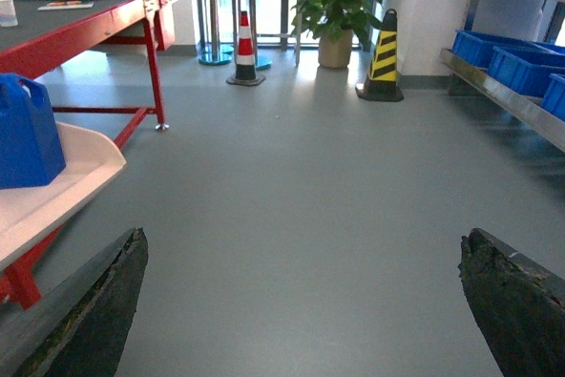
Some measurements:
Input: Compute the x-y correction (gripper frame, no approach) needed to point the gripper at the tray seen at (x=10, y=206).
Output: 8.0 inches to the left / 4.1 inches down
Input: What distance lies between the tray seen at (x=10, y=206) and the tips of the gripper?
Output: 10.6 inches
